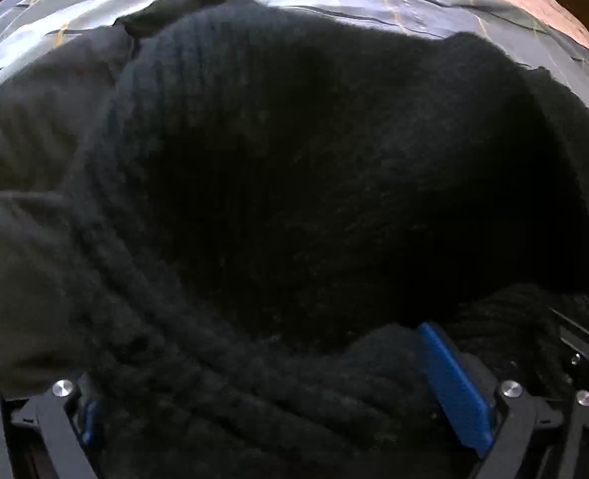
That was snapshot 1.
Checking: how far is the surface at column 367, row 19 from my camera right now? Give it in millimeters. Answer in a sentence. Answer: The surface at column 367, row 19 has a depth from the camera of 215 mm.
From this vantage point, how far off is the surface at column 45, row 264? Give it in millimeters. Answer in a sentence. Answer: The distance between the lens and the surface at column 45, row 264 is 86 mm.
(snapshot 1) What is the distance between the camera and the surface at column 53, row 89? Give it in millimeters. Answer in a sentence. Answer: The estimated depth of the surface at column 53, row 89 from the camera is 98 mm.
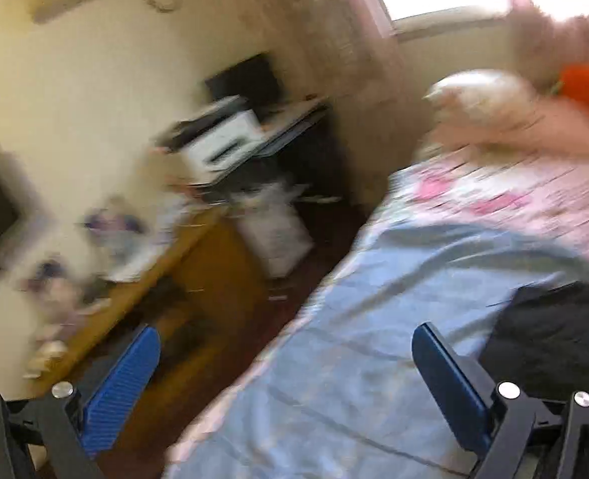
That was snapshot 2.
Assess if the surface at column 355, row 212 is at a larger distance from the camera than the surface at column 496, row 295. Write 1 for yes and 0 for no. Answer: 1
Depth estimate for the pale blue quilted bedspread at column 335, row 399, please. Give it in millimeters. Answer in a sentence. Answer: The depth of the pale blue quilted bedspread at column 335, row 399 is 512 mm.
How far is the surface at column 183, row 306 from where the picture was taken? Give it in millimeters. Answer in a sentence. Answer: Along the camera's viewing axis, the surface at column 183, row 306 is 1260 mm out.
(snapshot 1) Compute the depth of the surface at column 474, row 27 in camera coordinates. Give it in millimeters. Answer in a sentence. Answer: The distance between the lens and the surface at column 474, row 27 is 262 mm.
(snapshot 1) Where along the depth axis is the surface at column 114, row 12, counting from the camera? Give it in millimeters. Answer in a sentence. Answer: From the lens, the surface at column 114, row 12 is about 180 mm away.
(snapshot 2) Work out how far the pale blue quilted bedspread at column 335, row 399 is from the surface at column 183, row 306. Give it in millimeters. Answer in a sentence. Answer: As the crow flies, the pale blue quilted bedspread at column 335, row 399 to the surface at column 183, row 306 is 932 mm.
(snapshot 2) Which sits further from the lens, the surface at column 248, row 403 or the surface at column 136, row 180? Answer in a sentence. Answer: Comparing the surface at column 136, row 180 with the surface at column 248, row 403, the object at greater depth is the surface at column 136, row 180.
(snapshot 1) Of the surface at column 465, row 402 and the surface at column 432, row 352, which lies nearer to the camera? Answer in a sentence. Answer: The surface at column 465, row 402 and the surface at column 432, row 352 differ in depth, and the closer of them is the surface at column 465, row 402.
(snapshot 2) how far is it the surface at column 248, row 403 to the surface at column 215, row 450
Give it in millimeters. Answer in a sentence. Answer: The surface at column 248, row 403 and the surface at column 215, row 450 are 128 mm apart.
